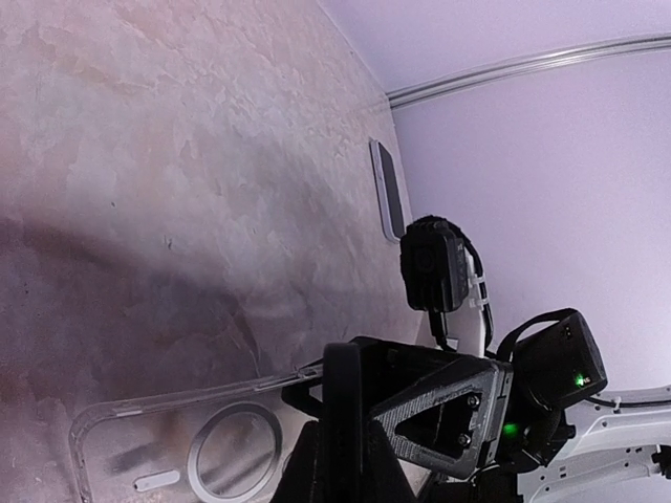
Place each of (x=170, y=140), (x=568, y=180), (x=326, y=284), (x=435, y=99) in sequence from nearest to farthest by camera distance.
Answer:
(x=170, y=140), (x=326, y=284), (x=568, y=180), (x=435, y=99)

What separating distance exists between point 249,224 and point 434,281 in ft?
0.400

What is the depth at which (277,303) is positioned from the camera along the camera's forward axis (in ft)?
0.810

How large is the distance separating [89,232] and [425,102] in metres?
0.794

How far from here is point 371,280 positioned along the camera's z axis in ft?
1.387

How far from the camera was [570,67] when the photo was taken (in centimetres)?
63.6

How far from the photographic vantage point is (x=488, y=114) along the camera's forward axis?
0.715 meters

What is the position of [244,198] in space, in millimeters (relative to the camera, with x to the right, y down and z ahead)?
(-60, -35, 237)

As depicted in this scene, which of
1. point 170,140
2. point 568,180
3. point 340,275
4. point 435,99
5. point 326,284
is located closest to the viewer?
point 170,140

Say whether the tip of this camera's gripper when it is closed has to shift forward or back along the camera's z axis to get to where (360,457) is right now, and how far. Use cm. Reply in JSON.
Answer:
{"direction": "back", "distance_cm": 2.2}

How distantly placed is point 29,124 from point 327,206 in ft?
0.891

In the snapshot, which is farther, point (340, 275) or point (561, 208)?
point (561, 208)

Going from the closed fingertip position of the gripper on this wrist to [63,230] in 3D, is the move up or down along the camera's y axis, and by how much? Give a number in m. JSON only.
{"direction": "up", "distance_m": 0.060}

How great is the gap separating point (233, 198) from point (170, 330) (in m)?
0.097

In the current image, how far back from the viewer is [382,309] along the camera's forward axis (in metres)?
0.436

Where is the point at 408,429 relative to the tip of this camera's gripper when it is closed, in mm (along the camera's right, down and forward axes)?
(34, 37, 74)

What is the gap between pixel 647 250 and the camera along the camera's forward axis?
0.533 metres

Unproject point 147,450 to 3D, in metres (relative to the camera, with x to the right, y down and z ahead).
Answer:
(-0.082, 0.086, 0.131)

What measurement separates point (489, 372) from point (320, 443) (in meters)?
0.130

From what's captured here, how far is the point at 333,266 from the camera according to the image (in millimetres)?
339

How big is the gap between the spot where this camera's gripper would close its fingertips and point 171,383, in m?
0.100

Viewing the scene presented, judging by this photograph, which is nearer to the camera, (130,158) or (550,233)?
(130,158)

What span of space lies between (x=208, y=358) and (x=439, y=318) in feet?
0.455

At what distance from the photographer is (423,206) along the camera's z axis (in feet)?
2.472

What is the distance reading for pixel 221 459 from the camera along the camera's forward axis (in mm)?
168

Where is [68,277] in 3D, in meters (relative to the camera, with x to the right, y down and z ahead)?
(-0.105, 0.010, 0.119)

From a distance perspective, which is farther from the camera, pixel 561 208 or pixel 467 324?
pixel 561 208
